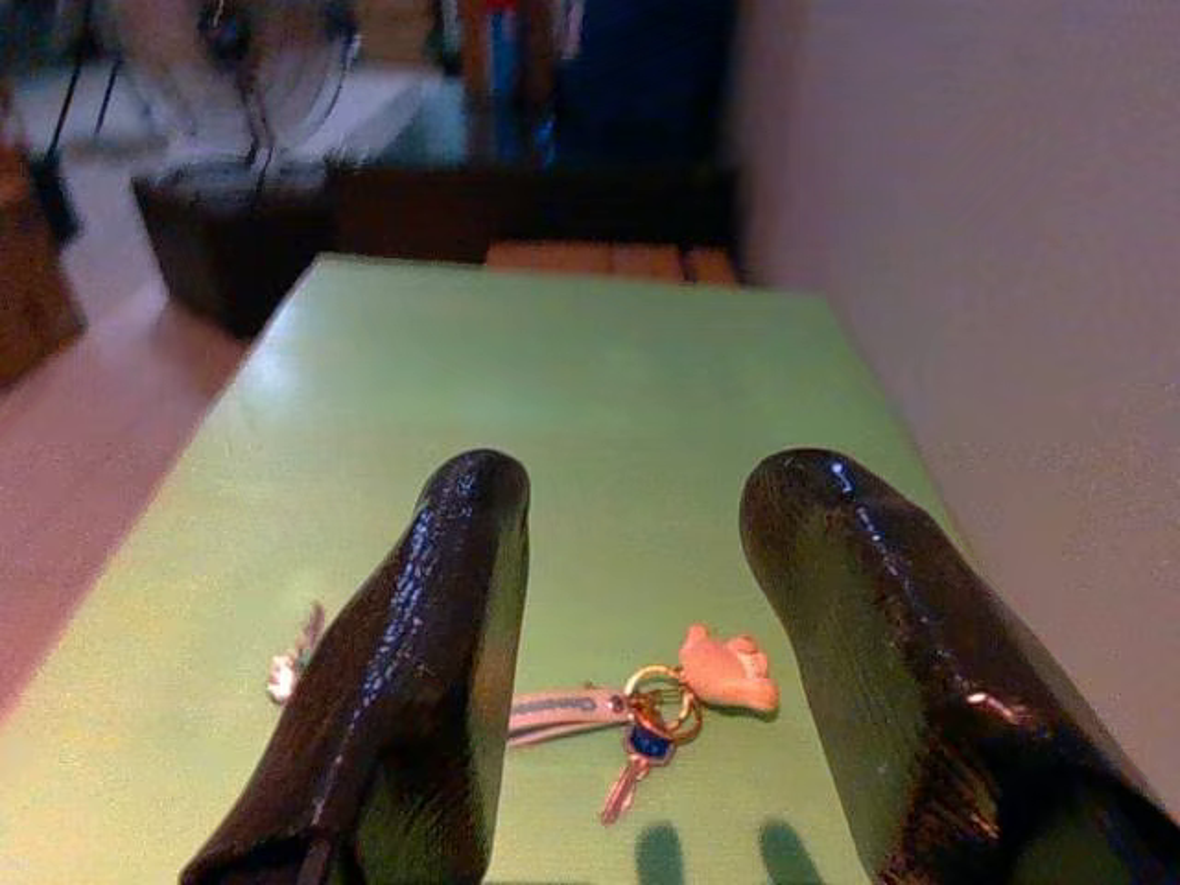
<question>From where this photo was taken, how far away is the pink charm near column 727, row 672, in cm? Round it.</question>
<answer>30 centimeters.</answer>
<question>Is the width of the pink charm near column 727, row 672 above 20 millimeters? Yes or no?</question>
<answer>Yes.</answer>
